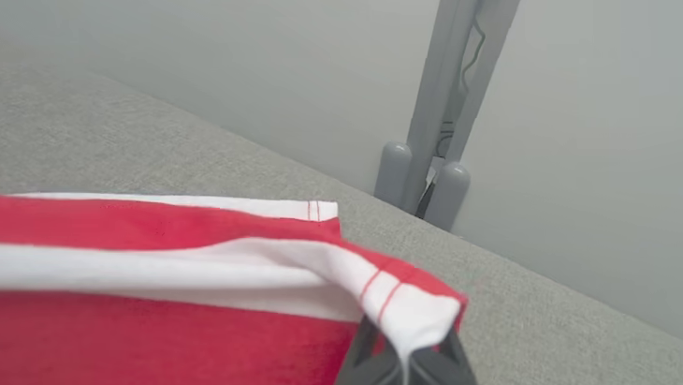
how far away is point (682, 187) from the camera in this shot
Give it in cm. Roughly is fine.
Somewhere near 41 cm.
How far off is point (7, 62) from point (545, 355)? Give it in cm. Roughly is fine.
I get 40 cm.
What's the distance from my viewpoint to point (39, 93)? Give it in cm. Roughly is fine.
Roughly 33 cm from the viewpoint.
does point (501, 350) exceed 30 cm in distance from the camera
(Y/N)
N
Are the camera and point (521, 338) separated by more than 14 cm? (Y/N)
Y
how far away is point (8, 49) from the camera in this shot
Give it in cm. Roughly is fine.
That's 38 cm.
Say the depth of point (545, 355). Give it in cm. Roughly is fine.
Approximately 21 cm.
Depth reading at point (7, 62)? Give it in cm. Roughly is fine.
Roughly 36 cm.
